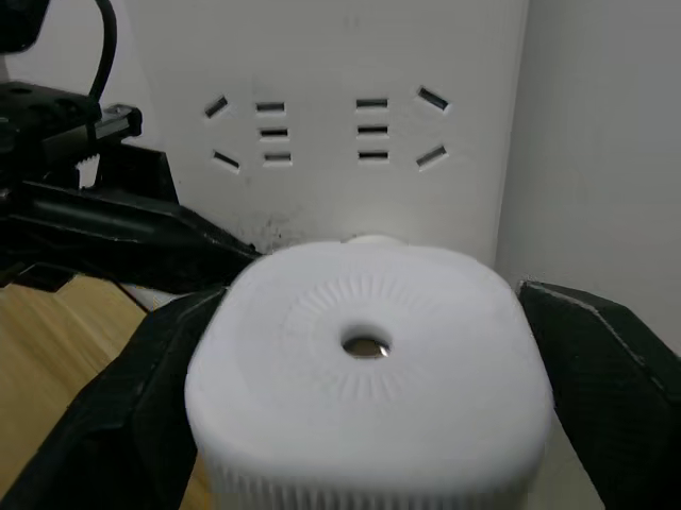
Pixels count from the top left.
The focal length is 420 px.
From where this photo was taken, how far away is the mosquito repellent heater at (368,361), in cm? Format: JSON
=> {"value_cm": 6.9}
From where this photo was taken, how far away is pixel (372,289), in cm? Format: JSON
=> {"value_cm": 8.1}
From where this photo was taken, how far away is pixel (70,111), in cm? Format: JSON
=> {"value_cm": 13.1}
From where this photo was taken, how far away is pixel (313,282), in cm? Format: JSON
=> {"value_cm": 8.2}
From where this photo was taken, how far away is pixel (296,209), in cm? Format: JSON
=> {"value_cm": 10.7}
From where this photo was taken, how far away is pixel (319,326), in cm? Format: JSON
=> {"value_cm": 7.4}
